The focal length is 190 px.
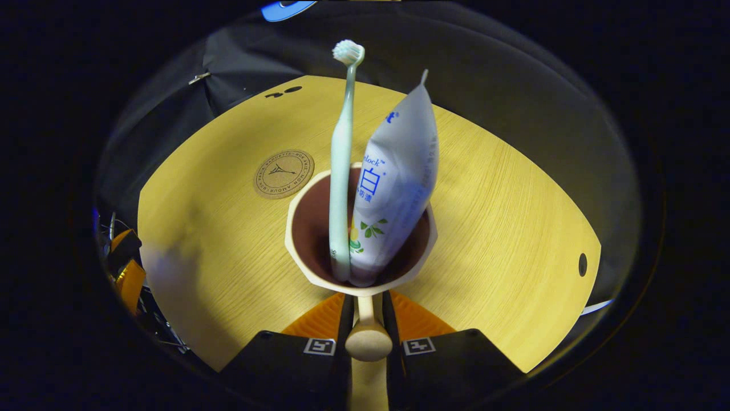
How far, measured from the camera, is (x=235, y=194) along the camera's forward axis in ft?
0.65

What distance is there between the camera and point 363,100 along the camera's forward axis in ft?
1.00

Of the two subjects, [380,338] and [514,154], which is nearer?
[380,338]

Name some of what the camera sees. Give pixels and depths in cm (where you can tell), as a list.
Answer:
- white toothpaste tube (399, 182)
- pale green toothbrush (342, 171)
- beige cup (311, 268)
- round cork coaster (283, 173): 21.0 cm

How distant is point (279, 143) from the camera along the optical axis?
0.24 meters

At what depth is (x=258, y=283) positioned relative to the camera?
5.71 inches

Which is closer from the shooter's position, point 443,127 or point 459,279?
point 459,279

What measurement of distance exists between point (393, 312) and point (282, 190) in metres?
0.18

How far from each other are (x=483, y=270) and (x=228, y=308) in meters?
0.27

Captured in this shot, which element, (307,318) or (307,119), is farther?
(307,119)

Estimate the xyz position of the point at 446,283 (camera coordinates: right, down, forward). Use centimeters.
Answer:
(7.4, 7.6, 14.5)

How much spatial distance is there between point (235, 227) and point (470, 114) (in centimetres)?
43.6

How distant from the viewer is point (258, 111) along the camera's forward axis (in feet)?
1.08

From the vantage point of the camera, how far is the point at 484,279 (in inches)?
5.65

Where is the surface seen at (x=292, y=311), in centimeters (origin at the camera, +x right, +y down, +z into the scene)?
(-6.7, 10.4, 13.3)

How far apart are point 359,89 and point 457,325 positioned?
0.50 meters

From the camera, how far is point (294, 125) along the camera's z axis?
0.26m

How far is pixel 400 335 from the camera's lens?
0.240 ft
